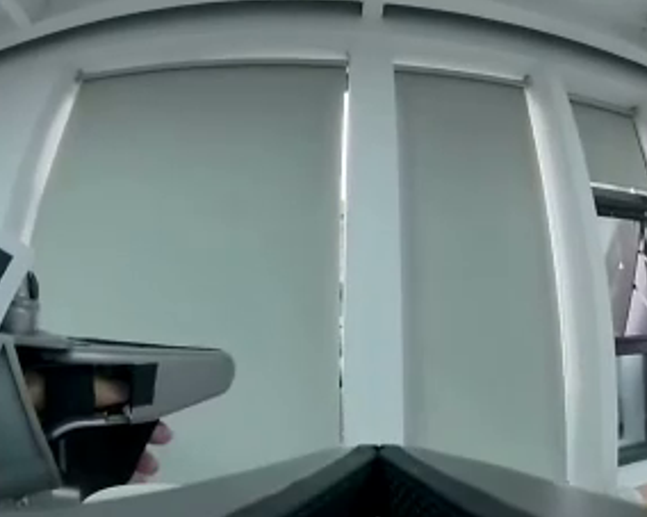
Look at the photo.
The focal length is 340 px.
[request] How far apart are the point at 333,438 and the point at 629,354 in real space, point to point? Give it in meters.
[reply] 1.61 metres
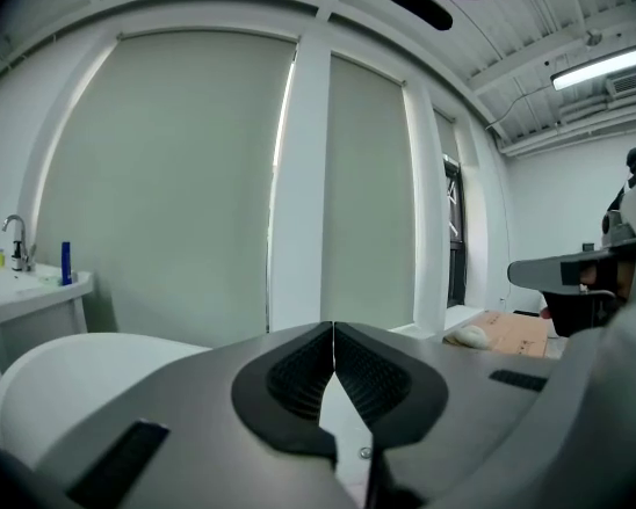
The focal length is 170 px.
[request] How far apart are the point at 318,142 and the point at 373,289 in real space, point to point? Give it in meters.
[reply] 0.89 metres
